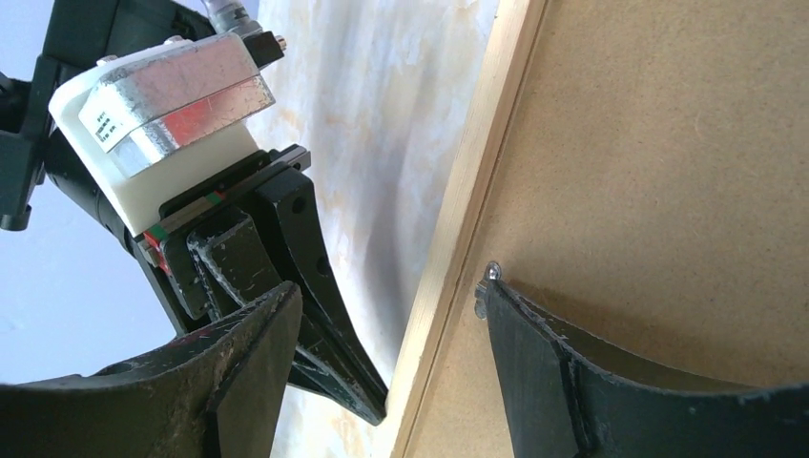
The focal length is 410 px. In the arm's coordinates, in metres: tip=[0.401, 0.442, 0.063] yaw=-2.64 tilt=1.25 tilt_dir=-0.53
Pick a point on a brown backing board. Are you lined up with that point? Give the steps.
Brown backing board: pixel (644, 218)
Going straight down, the gripper lands at: (450, 287)
Error right in the image ≈ 0.072 m
Error up in the image ≈ 0.021 m
Image right, in the arm's axes = (cos(yaw), sin(yaw)) = (cos(-2.64), sin(-2.64)) = (-0.877, -0.481)
Image up, in the arm's axes = (-sin(yaw), cos(yaw)) = (0.481, -0.877)
Move = error right × image right + error up × image up = 0.072 × (-0.877, -0.481) + 0.021 × (0.481, -0.877) = (-0.053, -0.053) m
New position = tip + move = (0.401, 0.442) + (-0.053, -0.053) = (0.348, 0.389) m
Distance to move = √((-0.053)² + (-0.053)²) = 0.075 m
Lined up (within 0.02 m)? 0.075 ≥ 0.02, so no
